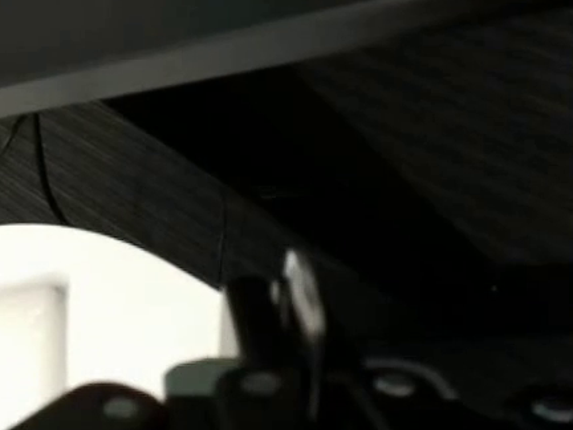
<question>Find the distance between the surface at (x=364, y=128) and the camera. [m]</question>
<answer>1.139 m</answer>
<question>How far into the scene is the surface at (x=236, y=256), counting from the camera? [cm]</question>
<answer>118.0 cm</answer>
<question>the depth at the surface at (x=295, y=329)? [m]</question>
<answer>0.150 m</answer>
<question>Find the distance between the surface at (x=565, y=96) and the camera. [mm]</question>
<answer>1057 mm</answer>
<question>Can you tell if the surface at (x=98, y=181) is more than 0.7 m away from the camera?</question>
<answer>Yes</answer>
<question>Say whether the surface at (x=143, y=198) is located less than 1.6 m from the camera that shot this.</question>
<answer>Yes</answer>
